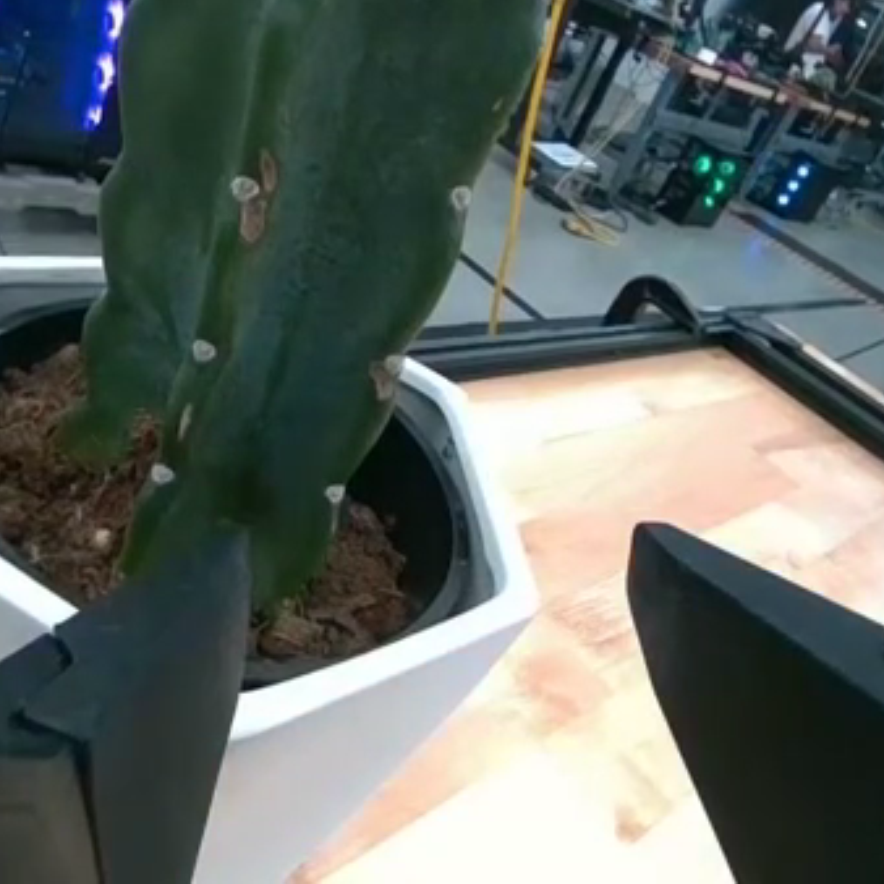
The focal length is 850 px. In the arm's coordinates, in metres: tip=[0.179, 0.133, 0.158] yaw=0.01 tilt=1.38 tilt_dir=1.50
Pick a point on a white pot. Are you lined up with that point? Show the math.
White pot: at (338, 744)
Spot straight below the gripper: below the image
Offset right in the image: about 0.005 m
Offset up in the image: about 0.016 m
Image right, in the arm's axes = (cos(yaw), sin(yaw)) = (cos(0.01), sin(0.01)) = (1.000, 0.010)
Image up, in the arm's axes = (-sin(yaw), cos(yaw)) = (-0.010, 1.000)
Move = offset right * image right + offset up * image up = 0.005 * (1.000, 0.010) + 0.016 * (-0.010, 1.000) = (0.005, 0.016) m
Goal = tip + move = (0.179, 0.133) + (0.005, 0.016) = (0.184, 0.149) m
Distance to move = sqrt(0.005^2 + 0.016^2) = 0.017 m
Lined up (within 0.02 m)? 0.017 < 0.02, so yes
